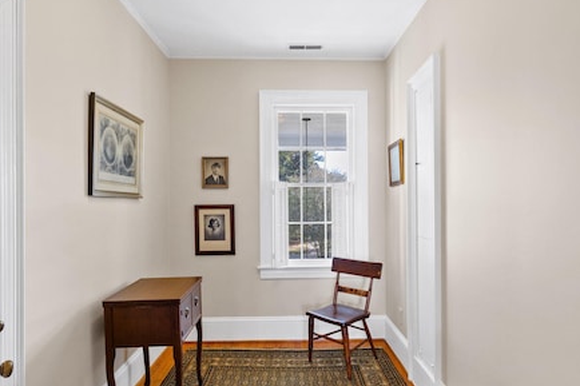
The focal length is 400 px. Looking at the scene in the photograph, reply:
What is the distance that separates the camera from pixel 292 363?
127 inches

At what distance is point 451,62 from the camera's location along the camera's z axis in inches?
88.9

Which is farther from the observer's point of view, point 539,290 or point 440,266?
point 440,266

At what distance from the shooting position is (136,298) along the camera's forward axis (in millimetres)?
2388

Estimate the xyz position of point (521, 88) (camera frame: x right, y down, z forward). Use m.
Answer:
(0.95, -0.43, 1.56)

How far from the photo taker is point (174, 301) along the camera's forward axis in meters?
2.33

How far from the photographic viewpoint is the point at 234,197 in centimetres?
389

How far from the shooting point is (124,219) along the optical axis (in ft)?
9.48

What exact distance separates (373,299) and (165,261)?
6.62 feet

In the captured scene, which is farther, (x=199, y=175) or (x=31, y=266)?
(x=199, y=175)

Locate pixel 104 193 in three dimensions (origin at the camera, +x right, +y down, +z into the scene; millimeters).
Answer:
(-1129, 3, 2529)

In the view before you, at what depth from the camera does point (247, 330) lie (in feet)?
12.5

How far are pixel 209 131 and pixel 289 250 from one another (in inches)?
55.1

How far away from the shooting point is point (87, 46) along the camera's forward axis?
2383 millimetres

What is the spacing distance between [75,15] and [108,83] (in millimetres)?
480

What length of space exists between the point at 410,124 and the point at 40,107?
7.71 ft

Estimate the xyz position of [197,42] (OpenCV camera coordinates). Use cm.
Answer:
(-80, -133, 359)

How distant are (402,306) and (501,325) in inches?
64.9

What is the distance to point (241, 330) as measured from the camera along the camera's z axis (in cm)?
382

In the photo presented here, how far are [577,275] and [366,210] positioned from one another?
8.53 ft

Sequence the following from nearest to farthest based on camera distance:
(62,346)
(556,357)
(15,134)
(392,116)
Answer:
(556,357), (15,134), (62,346), (392,116)

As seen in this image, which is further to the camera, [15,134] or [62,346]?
[62,346]

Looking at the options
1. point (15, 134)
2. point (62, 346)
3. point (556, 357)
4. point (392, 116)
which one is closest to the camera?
point (556, 357)
